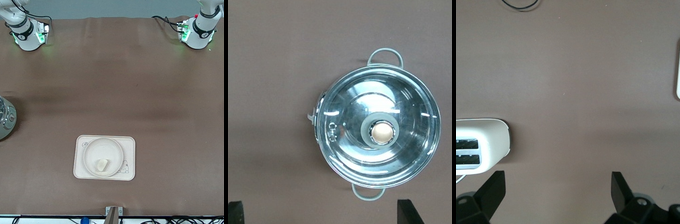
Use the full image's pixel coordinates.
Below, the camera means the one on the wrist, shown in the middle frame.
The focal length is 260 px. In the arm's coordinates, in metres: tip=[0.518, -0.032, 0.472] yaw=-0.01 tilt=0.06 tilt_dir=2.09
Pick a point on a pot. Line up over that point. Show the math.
Pot: at (376, 124)
Where the gripper would land: (337, 126)
Offset right in the image ≈ 0.072 m
Offset up in the image ≈ 0.017 m
Image right, in the arm's axes = (cos(yaw), sin(yaw)) = (cos(-0.01), sin(-0.01)) = (1.000, -0.010)
Image up, in the arm's axes = (-sin(yaw), cos(yaw)) = (0.010, 1.000)
Move = offset right × image right + offset up × image up = 0.072 × (1.000, -0.010) + 0.017 × (0.010, 1.000) = (0.072, 0.016) m
Target = tip + move = (0.518, -0.032) + (0.072, 0.016) = (0.590, -0.016) m
Length of the move = √(0.072² + 0.016²) = 0.074 m
Lined up before moving (within 0.02 m)? 0.074 ≥ 0.02, so no
